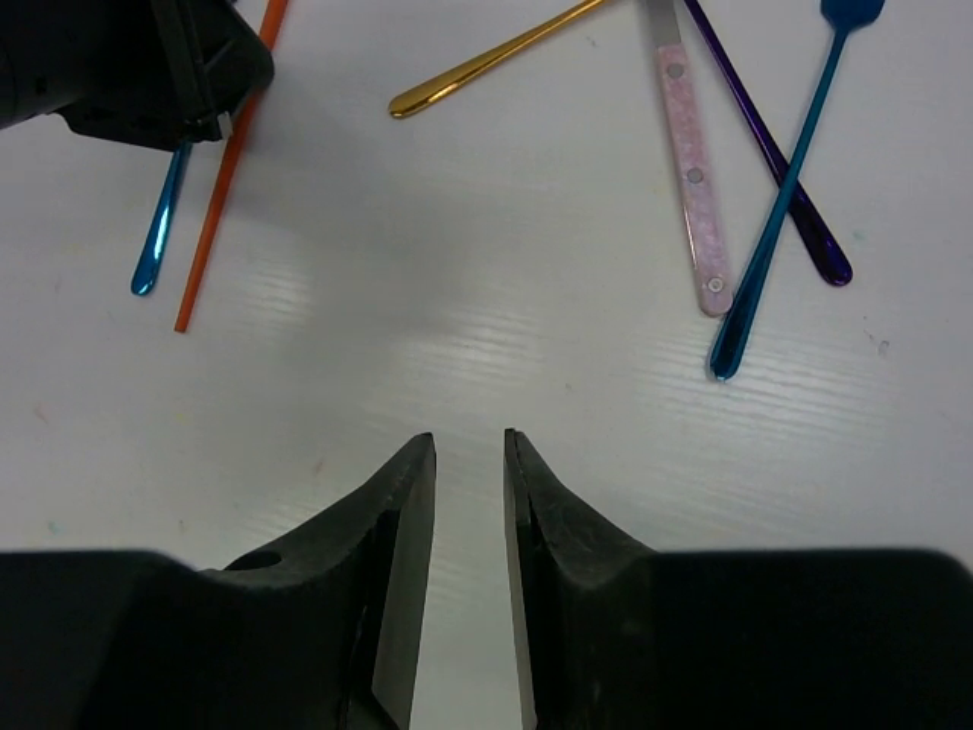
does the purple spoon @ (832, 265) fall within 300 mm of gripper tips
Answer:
Yes.
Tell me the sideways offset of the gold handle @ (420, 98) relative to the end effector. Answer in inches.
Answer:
1.0 in to the left.
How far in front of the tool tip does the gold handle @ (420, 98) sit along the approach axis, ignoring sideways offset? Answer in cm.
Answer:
19.5 cm.
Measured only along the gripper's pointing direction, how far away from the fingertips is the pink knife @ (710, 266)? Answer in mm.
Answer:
108 mm.
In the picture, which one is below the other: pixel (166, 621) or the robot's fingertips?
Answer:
Pixel (166, 621).
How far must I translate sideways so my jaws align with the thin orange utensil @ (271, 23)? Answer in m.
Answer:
0.102 m to the left.
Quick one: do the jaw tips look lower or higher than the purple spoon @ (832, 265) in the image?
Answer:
Lower.
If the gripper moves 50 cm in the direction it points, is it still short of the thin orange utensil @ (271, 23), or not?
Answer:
No.
